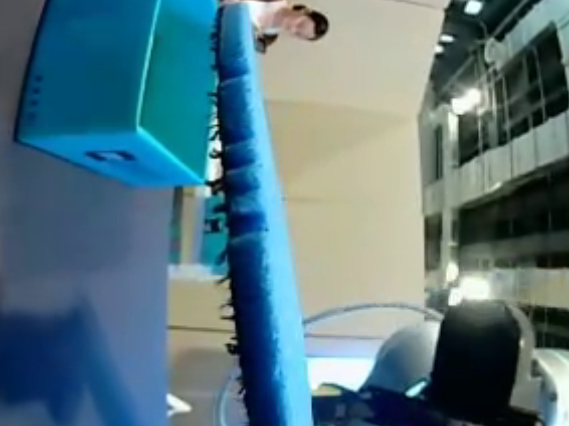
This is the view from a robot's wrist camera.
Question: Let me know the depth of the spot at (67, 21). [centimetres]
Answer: Somewhere near 38 centimetres.

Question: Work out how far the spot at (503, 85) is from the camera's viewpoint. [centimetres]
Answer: The camera is 529 centimetres from the spot at (503, 85).

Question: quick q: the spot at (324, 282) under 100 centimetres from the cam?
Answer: No

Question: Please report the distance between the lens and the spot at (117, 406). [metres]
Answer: Roughly 0.66 metres from the viewpoint.

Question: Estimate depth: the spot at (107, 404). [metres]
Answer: Looks like 0.61 metres.

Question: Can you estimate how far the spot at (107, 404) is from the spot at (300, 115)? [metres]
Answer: roughly 2.35 metres

